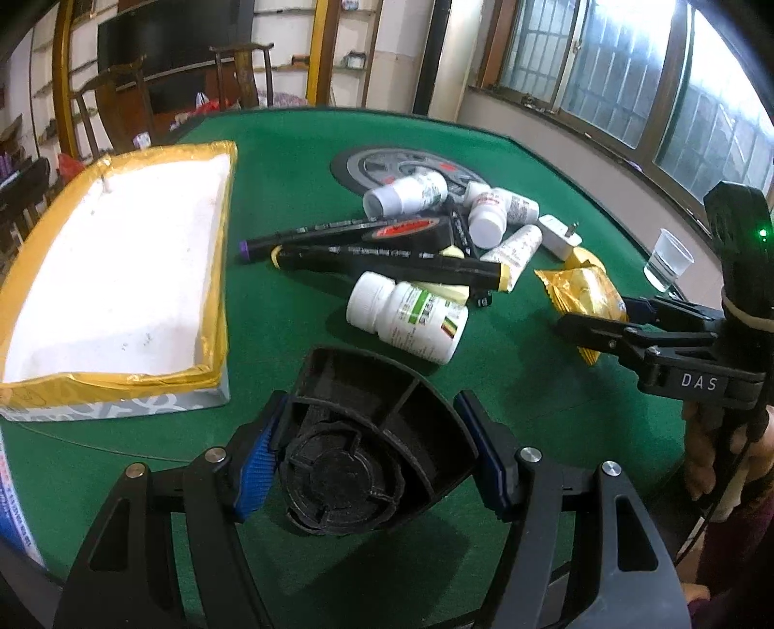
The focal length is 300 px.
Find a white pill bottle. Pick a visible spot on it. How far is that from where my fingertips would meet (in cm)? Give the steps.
Where the fingertips would meet: at (372, 398), depth: about 13.1 cm
White pill bottle: at (417, 321), depth: about 13.9 cm
Ahead = object depth - fingertip depth = 13.9 - 13.1 = 0.8 cm
Right of the fingertips: about 2.1 cm
Down from the fingertips: about -3.4 cm
Distance = sqrt(ahead^2 + right^2 + down^2) = sqrt(0.8^2 + 2.1^2 + (-3.4)^2) = 4.1 cm
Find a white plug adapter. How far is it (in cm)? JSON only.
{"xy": [560, 239], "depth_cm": 24.6}
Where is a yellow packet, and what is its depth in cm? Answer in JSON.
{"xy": [587, 291], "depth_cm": 15.6}
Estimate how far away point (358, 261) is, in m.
0.17
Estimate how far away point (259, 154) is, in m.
0.33
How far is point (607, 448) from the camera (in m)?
0.13
